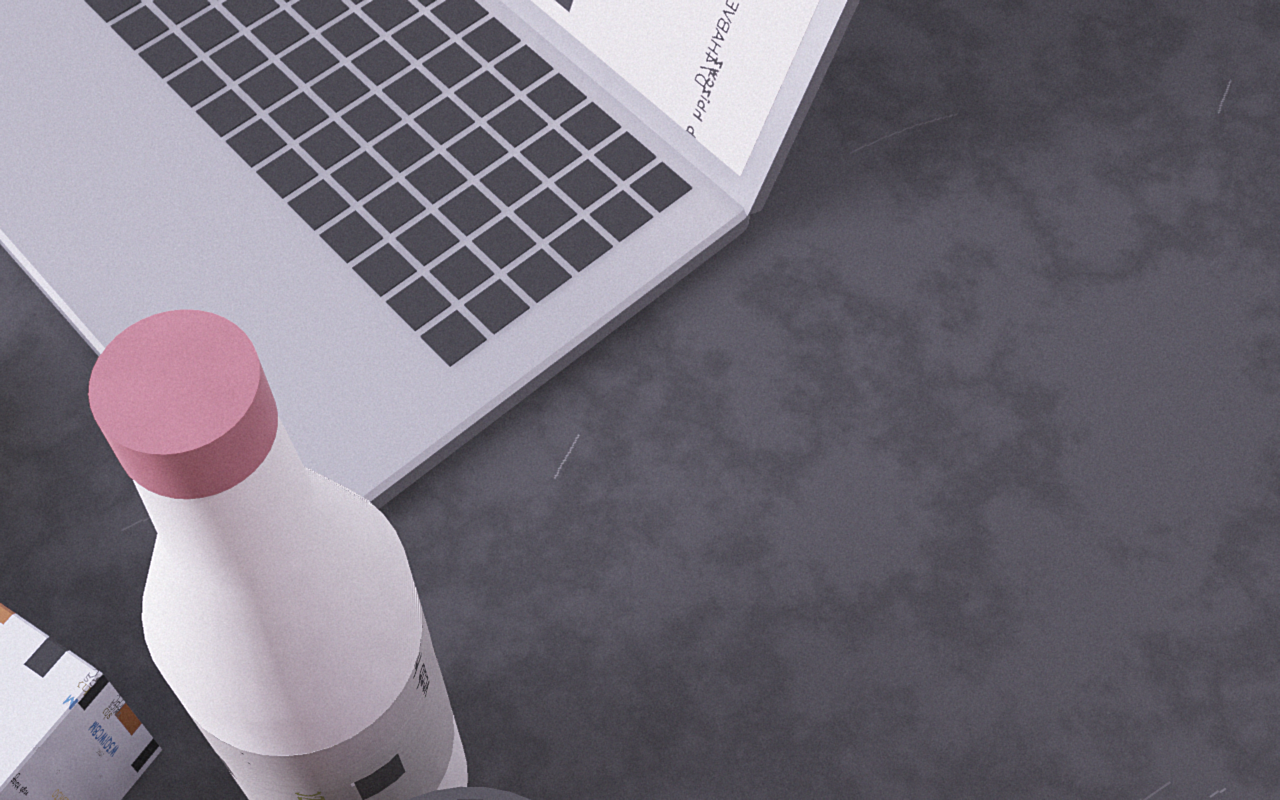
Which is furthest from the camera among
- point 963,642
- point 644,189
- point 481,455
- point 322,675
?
point 644,189

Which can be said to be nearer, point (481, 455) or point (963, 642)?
point (963, 642)

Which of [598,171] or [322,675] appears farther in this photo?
[598,171]

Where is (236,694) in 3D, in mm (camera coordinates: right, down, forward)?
(-86, 63, 350)

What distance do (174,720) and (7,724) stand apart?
73 millimetres

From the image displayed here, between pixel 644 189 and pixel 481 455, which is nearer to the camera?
pixel 481 455

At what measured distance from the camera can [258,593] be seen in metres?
0.331

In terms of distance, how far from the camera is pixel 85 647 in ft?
1.679

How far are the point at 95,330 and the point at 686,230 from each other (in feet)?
0.673

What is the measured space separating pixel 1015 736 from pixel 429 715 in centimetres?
18.7

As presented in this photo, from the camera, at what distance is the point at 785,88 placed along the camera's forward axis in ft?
1.818

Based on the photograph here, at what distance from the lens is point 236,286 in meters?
0.566

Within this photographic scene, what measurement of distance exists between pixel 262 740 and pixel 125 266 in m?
0.256

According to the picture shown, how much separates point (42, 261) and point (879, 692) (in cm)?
32.1

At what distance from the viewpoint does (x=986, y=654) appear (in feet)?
1.671

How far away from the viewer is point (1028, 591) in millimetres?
520

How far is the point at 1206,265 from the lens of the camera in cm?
58.4

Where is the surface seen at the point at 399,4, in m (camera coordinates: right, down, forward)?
(-0.092, -0.152, 0.631)

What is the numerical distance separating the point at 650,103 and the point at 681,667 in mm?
211

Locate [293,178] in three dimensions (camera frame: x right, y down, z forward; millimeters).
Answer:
(-124, -79, 589)

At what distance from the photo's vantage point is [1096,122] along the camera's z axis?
61.7 cm

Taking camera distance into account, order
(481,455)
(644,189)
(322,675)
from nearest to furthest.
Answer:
(322,675)
(481,455)
(644,189)

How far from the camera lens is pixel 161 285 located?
0.566 metres
